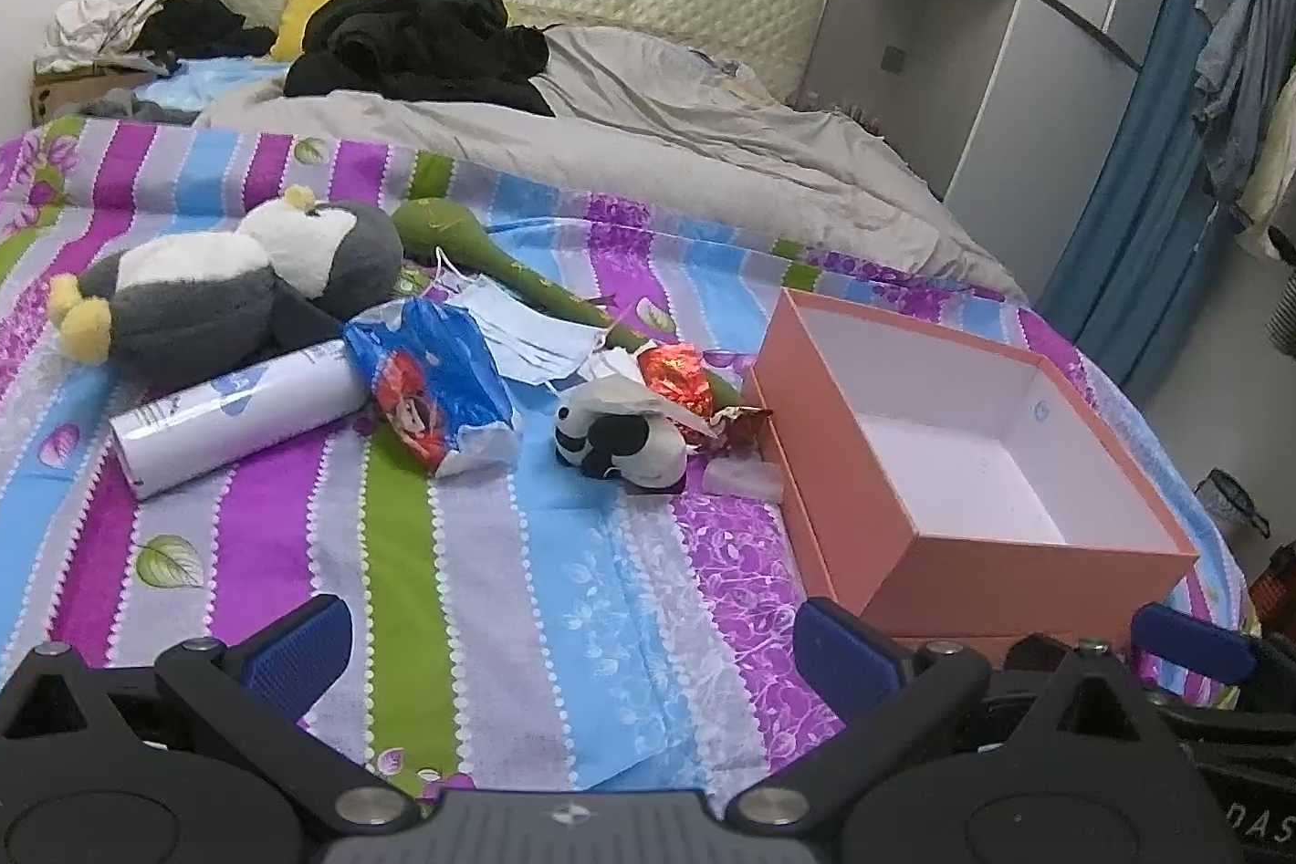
Query: Which vertical line of a 3x3 composition grid lies closer to the long green plush: left or right?
Result: Left
Query: Would swinging the camera right bring the blue snack bag located at (426, 363) closer to the middle of the image?
Result: No
